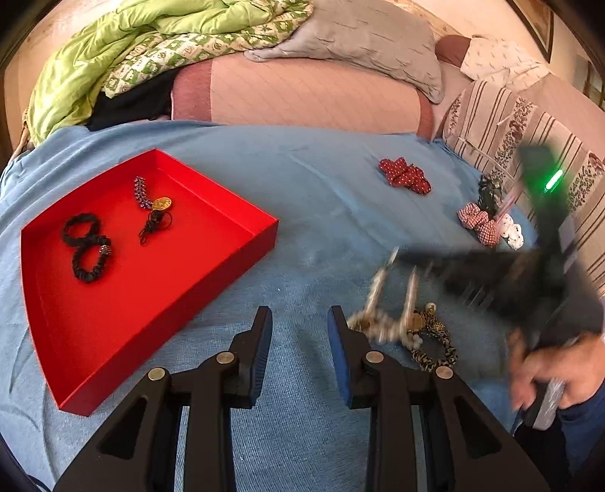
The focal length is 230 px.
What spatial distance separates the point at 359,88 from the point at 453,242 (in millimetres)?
486

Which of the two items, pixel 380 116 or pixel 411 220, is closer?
pixel 411 220

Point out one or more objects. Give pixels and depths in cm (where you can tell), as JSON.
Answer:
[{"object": "checked red scrunchie", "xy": [478, 223], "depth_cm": 30.8}, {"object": "striped pillow", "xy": [503, 125]}, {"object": "red tray", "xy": [227, 261], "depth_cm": 16.6}, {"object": "green quilt", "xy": [125, 57]}, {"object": "gold pendant", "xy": [155, 206], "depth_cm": 22.5}, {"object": "leopard-print scrunchie", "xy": [435, 344], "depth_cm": 17.4}]

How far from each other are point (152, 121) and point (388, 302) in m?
0.541

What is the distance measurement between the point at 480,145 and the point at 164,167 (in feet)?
2.718

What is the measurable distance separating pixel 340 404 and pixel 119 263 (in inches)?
8.86

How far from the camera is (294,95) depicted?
1.553 ft

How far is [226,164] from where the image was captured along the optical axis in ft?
1.051

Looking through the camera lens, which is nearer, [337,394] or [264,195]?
[337,394]

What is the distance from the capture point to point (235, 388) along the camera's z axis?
64 mm

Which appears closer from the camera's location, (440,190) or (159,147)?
(159,147)

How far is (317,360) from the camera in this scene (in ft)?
0.516

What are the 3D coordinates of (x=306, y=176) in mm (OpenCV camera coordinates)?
(8, -112, 328)

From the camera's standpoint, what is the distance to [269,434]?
114 mm

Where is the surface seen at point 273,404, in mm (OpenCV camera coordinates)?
(-18, 100, 129)

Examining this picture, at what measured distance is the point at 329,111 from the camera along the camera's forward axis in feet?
1.711

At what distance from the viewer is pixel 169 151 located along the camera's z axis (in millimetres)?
328

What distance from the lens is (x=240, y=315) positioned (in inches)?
6.75
